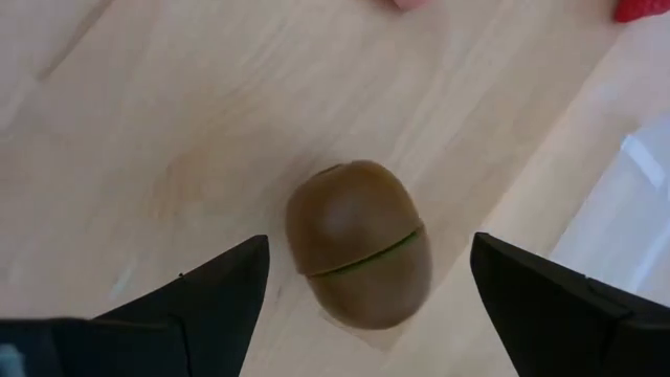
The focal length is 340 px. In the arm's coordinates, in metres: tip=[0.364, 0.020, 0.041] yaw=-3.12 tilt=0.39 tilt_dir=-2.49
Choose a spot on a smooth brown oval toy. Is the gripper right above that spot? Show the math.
Smooth brown oval toy: pixel (354, 225)
Going straight down, the gripper lands at: (363, 245)
Gap right in the picture ≈ -0.002 m
Gap up in the picture ≈ 0.006 m
Picture right, in the arm's axes = (cos(yaw), sin(yaw)) = (cos(-3.12), sin(-3.12)) = (-1.000, -0.022)
Picture up, in the arm's axes = (-sin(yaw), cos(yaw)) = (0.022, -1.000)
Move = gap right · picture right + gap up · picture up = -0.002 · (-1.000, -0.022) + 0.006 · (0.022, -1.000) = (0.002, -0.006) m
Target = tip + move = (0.364, 0.020) + (0.002, -0.006) = (0.366, 0.014) m
Distance to move = √(0.002² + (-0.006)²) = 0.006 m
Lined up (within 0.02 m)? 0.006 < 0.02, so yes
